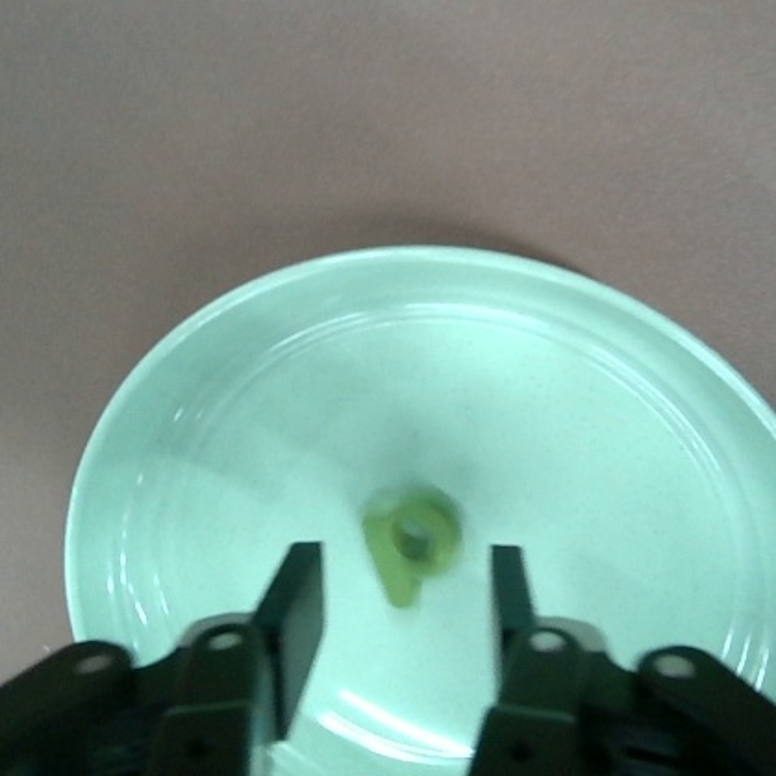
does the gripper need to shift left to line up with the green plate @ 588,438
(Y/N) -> N
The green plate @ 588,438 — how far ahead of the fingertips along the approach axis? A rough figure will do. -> 16 millimeters
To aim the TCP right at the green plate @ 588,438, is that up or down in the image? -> Up
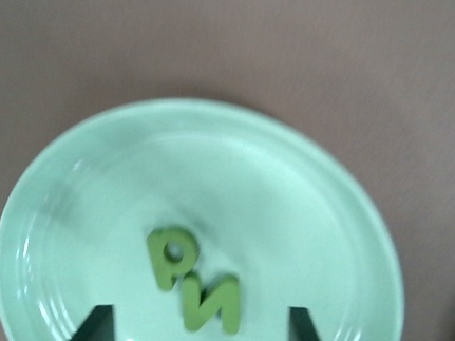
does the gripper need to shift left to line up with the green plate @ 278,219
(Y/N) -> N
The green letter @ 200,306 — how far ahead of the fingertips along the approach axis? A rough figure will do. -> 38 millimeters
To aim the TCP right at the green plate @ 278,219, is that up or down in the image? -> Up
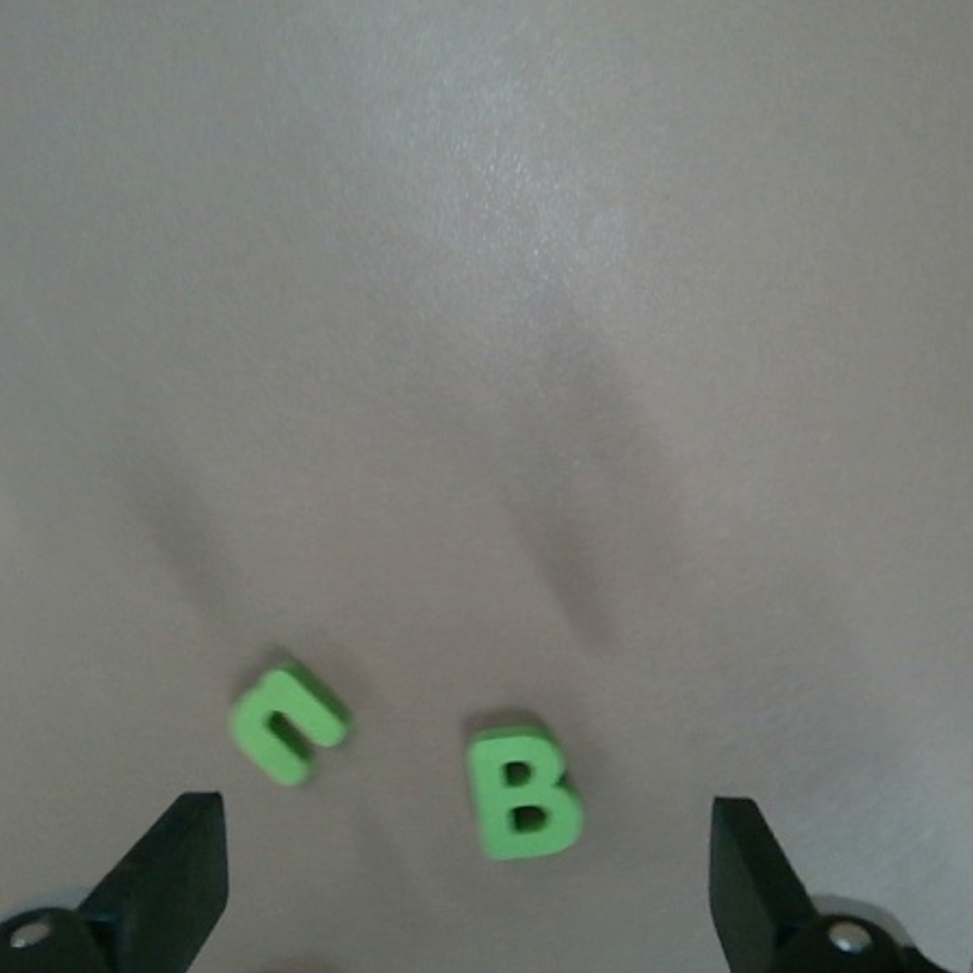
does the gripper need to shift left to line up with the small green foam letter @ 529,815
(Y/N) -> N
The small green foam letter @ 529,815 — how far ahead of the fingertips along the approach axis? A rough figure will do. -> 45 millimeters
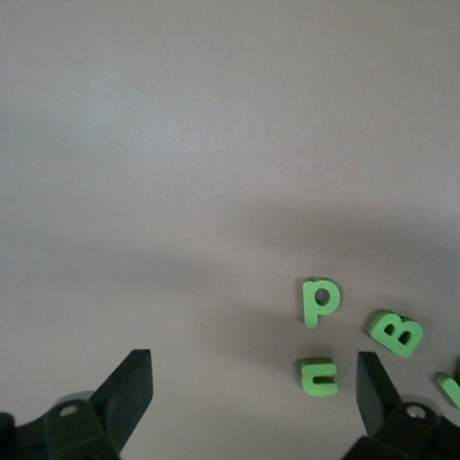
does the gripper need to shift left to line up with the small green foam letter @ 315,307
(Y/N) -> N
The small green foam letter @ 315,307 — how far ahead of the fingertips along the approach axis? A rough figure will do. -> 84 millimeters
